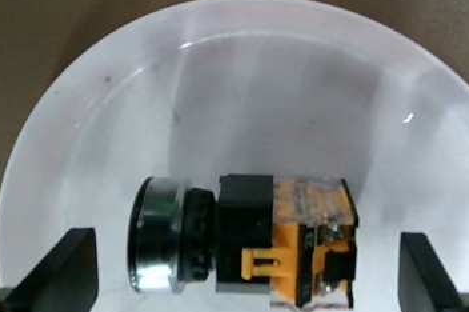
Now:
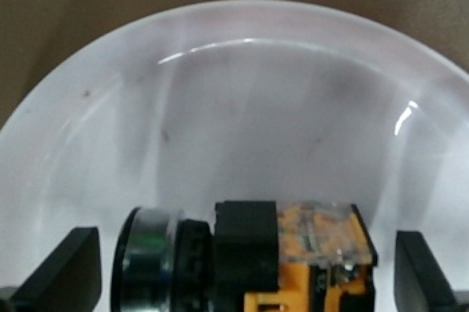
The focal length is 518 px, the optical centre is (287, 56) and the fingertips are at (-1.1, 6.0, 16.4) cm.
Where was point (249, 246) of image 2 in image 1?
[247, 210]
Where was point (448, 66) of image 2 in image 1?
[430, 58]
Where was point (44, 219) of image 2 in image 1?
[69, 190]
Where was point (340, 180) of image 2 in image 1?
[331, 158]
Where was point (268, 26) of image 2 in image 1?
[267, 18]
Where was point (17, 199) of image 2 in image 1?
[47, 172]
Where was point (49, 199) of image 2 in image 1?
[74, 172]
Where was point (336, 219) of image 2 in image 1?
[326, 190]
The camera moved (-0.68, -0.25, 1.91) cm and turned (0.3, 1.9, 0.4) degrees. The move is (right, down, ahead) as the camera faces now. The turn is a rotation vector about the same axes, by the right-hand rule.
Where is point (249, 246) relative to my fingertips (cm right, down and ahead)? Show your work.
Match in image 1: (247, 210)
Lens distortion: small
Corrected for the turn = (247, 210) rotated by (-0.3, -1.9, -0.4) degrees = (231, 214)
Parallax in y = 214 - 246 = -32 px
Pixels from centre = 214 - 56 = 158 px
Depth = (focal length * move down - pixels from centre * move ahead) / parallax = (518 * (-0.25) - 158 * 1.91) / (-32) = (-129.5 - 301.78) / (-32) = -431.28 / (-32) = 13.5 cm
Right of the camera = (x - centre x) * depth / focal length = (249 - 287) * 13.5 / 518 = -1.0 cm
Down from the camera = (y - centre y) * depth / focal length = (246 - 56) * 13.5 / 518 = 5.0 cm
From the fingertips = (right, down, depth) - fingertips = (-1.0, 5.0, 13.5) - (-1.1, 6.0, 16.4) = (0.1, -1.0, -2.9) cm
Between the fingers? maybe
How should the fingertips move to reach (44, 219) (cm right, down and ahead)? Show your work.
Match in image 1: (69, 190)
Lens distortion: small
Corrected for the turn = (69, 190) rotated by (-0.3, -1.9, -0.4) degrees = (49, 196)
Parallax in y = 196 - 219 = -23 px
Pixels from centre = 196 - 56 = 140 px
Depth = (focal length * move down - pixels from centre * move ahead) / parallax = (518 * (-0.25) - 140 * 1.91) / (-23) = (-129.5 - 267.4) / (-23) = -396.9 / (-23) = 17.3 cm
Right of the camera = (x - centre x) * depth / focal length = (44 - 287) * 17.3 / 518 = -8.1 cm
Down from the camera = (y - centre y) * depth / focal length = (219 - 56) * 17.3 / 518 = 5.4 cm
From the fingertips = (right, down, depth) - fingertips = (-8.1, 5.4, 17.3) - (-1.1, 6.0, 16.4) = (-7.0, -0.6, 0.9) cm
Between the fingers? no
